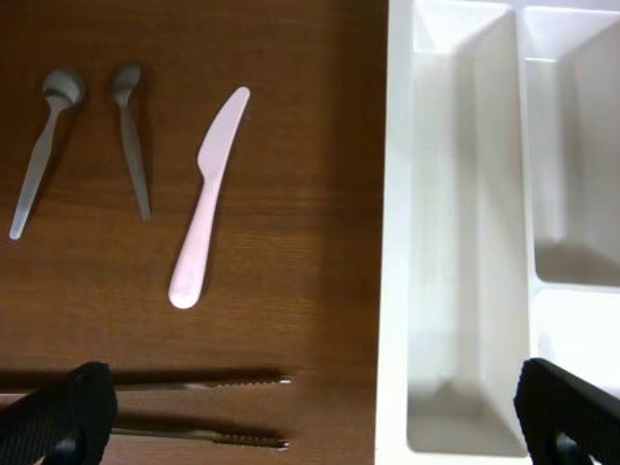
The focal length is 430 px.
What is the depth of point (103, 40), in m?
0.342
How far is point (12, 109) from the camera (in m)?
0.328
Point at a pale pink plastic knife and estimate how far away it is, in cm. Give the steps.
Position in the image: (187, 279)
Opposite edges: (178, 307), (231, 96)
Span in pixels = √((231 − 178)² + (307 − 96)²) = 218 px
Physical span ≈ 16.4 cm
Depth = focal length × physical span ÷ span in pixels = 430 × 16.4 ÷ 218 = 32.3 cm
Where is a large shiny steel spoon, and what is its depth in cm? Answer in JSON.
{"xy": [63, 87], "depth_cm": 32.3}
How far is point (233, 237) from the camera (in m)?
0.310
